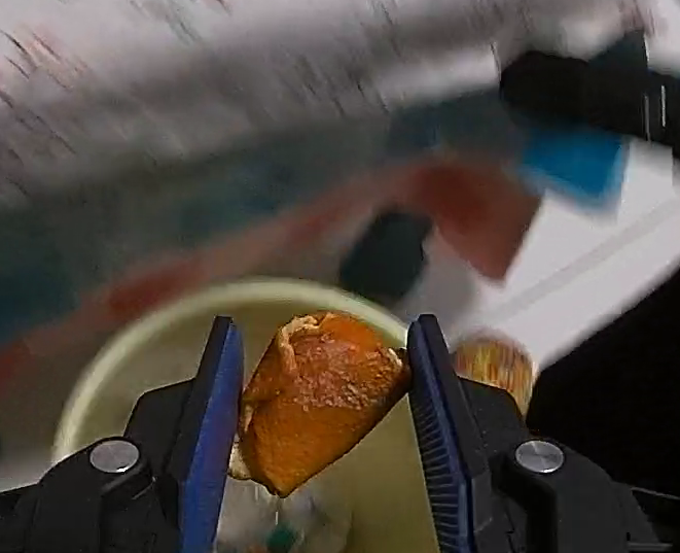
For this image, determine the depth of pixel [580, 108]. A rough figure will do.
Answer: 12 cm
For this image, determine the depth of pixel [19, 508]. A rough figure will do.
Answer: 7 cm
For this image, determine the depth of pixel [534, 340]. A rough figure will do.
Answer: 65 cm
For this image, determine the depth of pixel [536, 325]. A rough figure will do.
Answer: 66 cm
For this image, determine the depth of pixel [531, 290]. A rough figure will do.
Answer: 68 cm
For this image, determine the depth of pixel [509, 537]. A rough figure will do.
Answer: 7 cm
